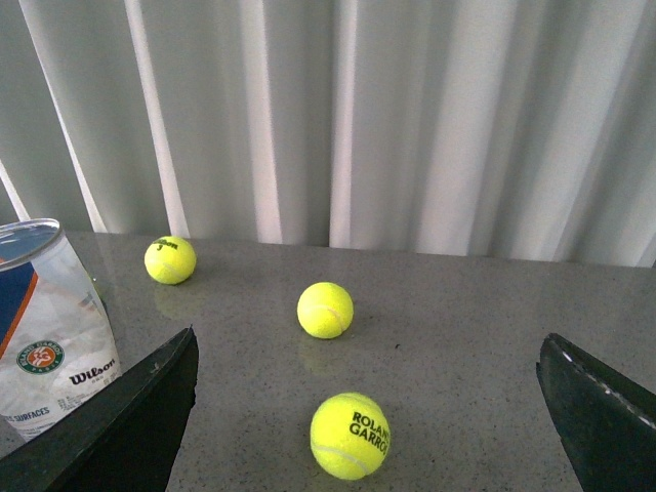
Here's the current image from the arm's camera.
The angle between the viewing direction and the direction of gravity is 61°.
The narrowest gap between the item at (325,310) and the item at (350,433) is 13 centimeters.
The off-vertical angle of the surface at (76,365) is 5°.
